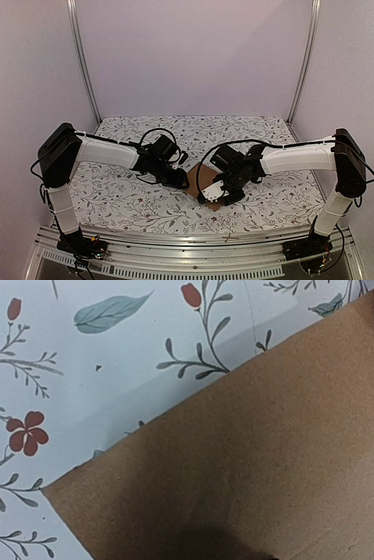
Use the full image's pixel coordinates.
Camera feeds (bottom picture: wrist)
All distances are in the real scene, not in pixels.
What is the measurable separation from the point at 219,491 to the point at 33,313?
0.09 metres

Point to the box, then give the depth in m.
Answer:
(293,481), 0.086 m

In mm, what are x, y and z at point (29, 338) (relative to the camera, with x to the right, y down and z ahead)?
(-60, -31, 94)

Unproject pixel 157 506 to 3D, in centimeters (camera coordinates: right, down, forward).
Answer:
(-0.8, 2.5, 7.9)

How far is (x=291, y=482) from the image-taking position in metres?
0.09

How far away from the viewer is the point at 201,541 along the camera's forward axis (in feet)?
0.27

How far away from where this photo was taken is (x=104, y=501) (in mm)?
76

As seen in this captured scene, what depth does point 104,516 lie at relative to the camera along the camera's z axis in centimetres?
7.6

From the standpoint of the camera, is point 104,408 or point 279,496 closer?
point 279,496

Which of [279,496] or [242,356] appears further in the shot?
[242,356]

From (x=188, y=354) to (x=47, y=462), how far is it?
7.2cm

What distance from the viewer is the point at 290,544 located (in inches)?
3.52

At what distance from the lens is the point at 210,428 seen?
82 mm

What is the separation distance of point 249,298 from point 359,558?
12.9 centimetres

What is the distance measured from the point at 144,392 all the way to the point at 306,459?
6.6 centimetres

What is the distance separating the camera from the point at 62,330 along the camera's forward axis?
0.319 ft

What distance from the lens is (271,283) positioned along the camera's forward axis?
0.12 metres
